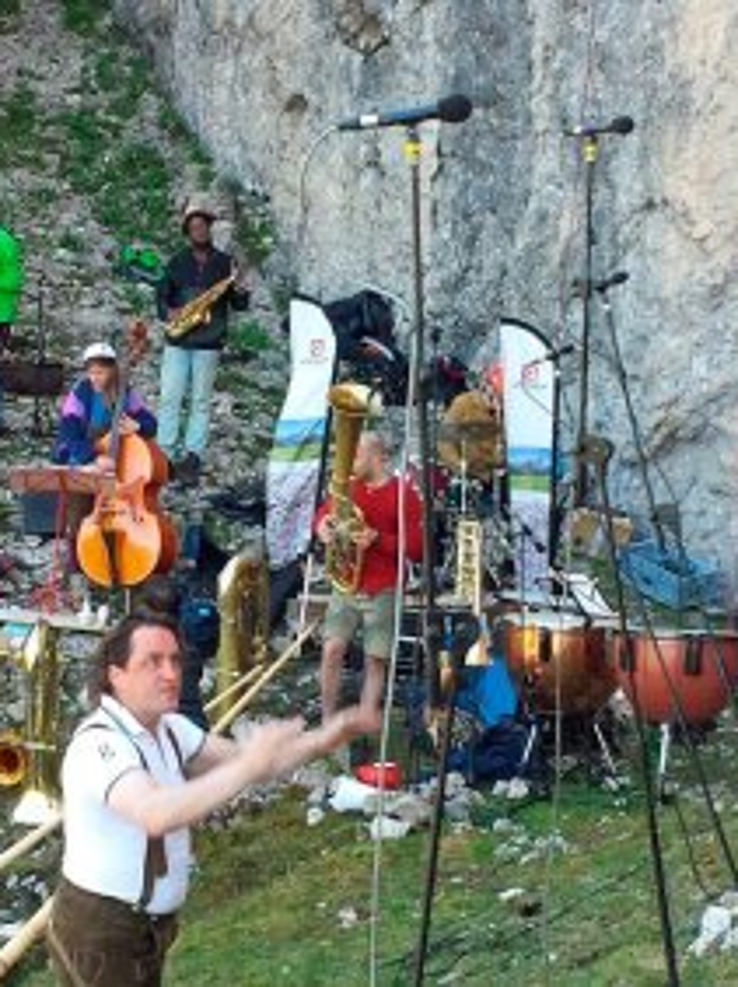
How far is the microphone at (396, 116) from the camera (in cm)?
567.2
